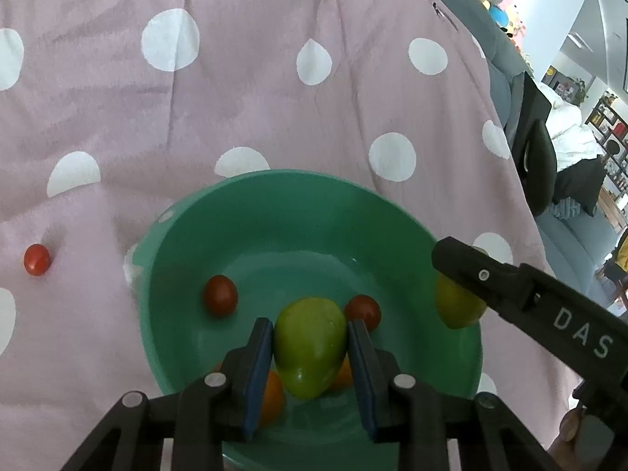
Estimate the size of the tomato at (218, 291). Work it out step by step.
Real span ≈ 2.9 cm
Edges: (214, 276), (226, 316)
Span in pixels = √((226 − 214)² + (316 − 276)²) = 42 px
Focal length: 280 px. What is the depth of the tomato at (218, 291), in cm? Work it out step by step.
Distance from the camera = focal length × real span / span in pixels = 280 × 2.9 / 42 = 19.3 cm
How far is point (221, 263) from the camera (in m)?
0.21
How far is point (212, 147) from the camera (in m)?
0.30
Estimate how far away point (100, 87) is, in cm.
18.3
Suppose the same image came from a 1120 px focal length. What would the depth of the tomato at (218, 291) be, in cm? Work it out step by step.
Distance from the camera = focal length × real span / span in pixels = 1120 × 2.9 / 42 = 77.3 cm
